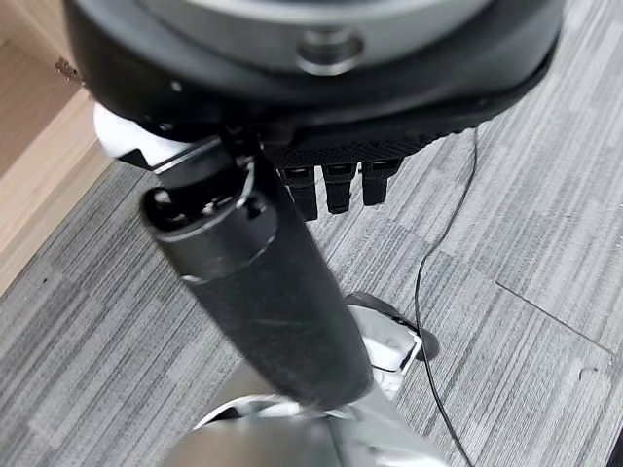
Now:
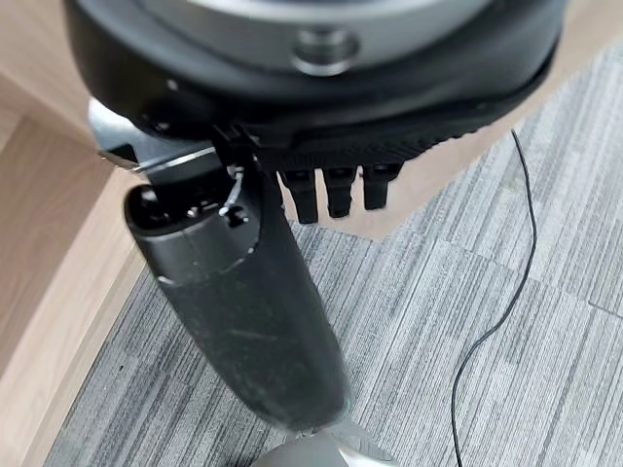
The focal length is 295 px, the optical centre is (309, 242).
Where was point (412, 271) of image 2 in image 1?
[336, 231]
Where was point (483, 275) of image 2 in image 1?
[401, 244]
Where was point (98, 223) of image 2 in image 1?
[49, 138]
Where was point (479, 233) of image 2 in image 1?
[403, 206]
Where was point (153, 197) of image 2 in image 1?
on the gripper
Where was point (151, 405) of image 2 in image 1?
[65, 319]
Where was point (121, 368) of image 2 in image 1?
[44, 281]
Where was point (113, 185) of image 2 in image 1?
[72, 106]
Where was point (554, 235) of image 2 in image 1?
[472, 217]
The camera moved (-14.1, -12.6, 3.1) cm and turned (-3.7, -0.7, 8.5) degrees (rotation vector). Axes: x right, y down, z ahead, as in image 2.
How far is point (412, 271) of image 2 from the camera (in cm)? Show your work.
In image 1: (336, 231)
Lens distortion: small
Without the rotation = (336, 231) rotated by (3.7, 0.7, -8.5) degrees = (336, 208)
Shift in x = 336 - 412 = -76 px
Pixels from centre = 336 - 309 = 27 px
Depth = (focal length * move right - pixels from centre * move ahead) / shift = (295 * (-14.1) - 27 * 3.1) / (-76) = (-4159.5 - 83.7) / (-76) = -4243.2 / (-76) = 55.8 cm
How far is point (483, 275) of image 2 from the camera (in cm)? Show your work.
In image 1: (401, 244)
Lens distortion: small
Without the rotation = (401, 244) rotated by (3.7, 0.7, -8.5) degrees = (403, 211)
Shift in x = 403 - 483 = -80 px
Pixels from centre = 403 - 309 = 94 px
Depth = (focal length * move right - pixels from centre * move ahead) / shift = (295 * (-14.1) - 94 * 3.1) / (-80) = (-4159.5 - 291.4) / (-80) = -4450.9 / (-80) = 55.6 cm
